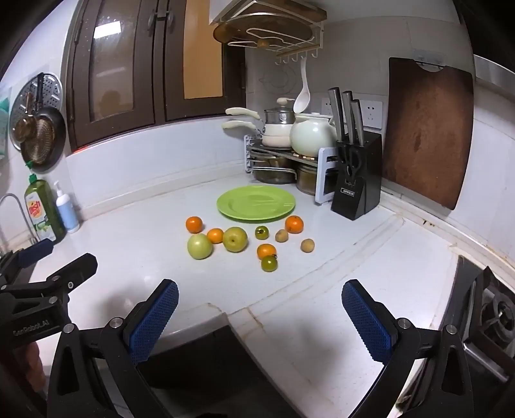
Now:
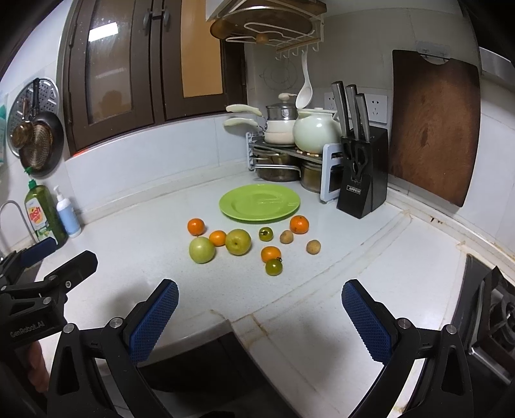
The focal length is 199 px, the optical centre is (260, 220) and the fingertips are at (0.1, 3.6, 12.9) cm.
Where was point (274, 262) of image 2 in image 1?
[269, 259]
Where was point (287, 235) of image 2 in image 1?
[283, 234]
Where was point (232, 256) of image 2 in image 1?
[229, 253]
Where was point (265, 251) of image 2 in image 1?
[261, 248]
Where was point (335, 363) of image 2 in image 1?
[331, 358]
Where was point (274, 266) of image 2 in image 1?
[269, 262]
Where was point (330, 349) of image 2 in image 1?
[326, 344]
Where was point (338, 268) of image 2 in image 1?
[332, 266]
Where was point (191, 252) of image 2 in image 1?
[189, 249]
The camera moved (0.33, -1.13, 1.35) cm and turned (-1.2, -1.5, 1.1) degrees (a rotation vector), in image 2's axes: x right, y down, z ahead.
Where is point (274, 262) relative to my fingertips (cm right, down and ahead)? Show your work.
Same point in image 1: (269, 259)
Lens distortion: small
With the camera's turn undone = (269, 259) rotated by (1.2, 1.5, -1.1) degrees = (275, 255)
Disparity in y = 255 - 262 = -7 px, too small to triangulate
Estimated depth: about 32.6 cm
Right of the camera = (x - centre x) * depth / focal length = (274 - 260) * 32.6 / 199 = 2.3 cm
Down from the camera = (y - centre y) * depth / focal length = (262 - 220) * 32.6 / 199 = 6.9 cm
Offset = (right, down, depth) - fingertips = (2.3, 6.9, 32.6) - (0.1, 3.6, 12.9) = (2.2, 3.3, 19.7) cm
If I closed now, would that point be between the fingertips? no
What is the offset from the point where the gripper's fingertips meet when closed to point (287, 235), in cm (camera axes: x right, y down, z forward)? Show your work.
Same point in image 1: (283, 234)
Lens distortion: small
With the camera's turn undone = (283, 234) rotated by (1.2, 1.5, -1.1) degrees = (288, 229)
Disparity in y = 229 - 235 = -6 px, too small to triangulate
Estimated depth: about 39.2 cm
Right of the camera: about 5.5 cm
Down from the camera: about 2.9 cm
Offset = (right, down, depth) - fingertips = (5.5, 2.9, 39.2) - (0.1, 3.6, 12.9) = (5.4, -0.7, 26.3) cm
If I closed now, would that point be between the fingertips? no
